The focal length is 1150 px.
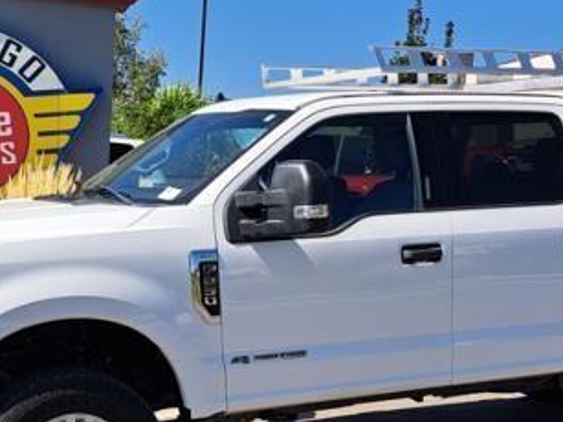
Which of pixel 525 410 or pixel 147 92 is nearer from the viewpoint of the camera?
pixel 525 410

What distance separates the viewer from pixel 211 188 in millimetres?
5195

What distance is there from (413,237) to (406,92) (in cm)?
96

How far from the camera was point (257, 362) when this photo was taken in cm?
517

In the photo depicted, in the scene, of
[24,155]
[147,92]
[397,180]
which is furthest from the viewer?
[147,92]

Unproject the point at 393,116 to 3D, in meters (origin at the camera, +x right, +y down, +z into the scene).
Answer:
(0.56, -0.47, 5.76)

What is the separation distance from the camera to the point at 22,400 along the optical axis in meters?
4.73

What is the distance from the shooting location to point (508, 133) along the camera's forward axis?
6.07 meters

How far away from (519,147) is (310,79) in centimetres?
138

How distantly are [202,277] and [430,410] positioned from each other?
3.33 m

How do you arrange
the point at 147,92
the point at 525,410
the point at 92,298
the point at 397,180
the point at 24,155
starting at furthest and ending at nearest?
the point at 147,92 → the point at 24,155 → the point at 525,410 → the point at 397,180 → the point at 92,298

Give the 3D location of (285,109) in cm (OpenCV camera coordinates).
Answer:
(2, -49, 564)

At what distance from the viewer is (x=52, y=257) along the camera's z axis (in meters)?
4.81

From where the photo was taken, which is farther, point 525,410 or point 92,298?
point 525,410

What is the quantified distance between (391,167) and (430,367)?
1.00 m

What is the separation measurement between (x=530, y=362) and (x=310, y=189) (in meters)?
1.67

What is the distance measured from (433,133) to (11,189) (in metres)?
5.17

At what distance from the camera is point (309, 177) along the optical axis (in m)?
5.03

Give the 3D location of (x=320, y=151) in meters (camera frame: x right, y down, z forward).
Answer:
(0.19, -0.29, 5.55)

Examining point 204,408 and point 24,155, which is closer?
point 204,408

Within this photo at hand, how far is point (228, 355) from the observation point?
511 cm

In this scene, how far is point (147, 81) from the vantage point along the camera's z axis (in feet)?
152

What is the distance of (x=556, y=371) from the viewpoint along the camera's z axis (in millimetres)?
5969
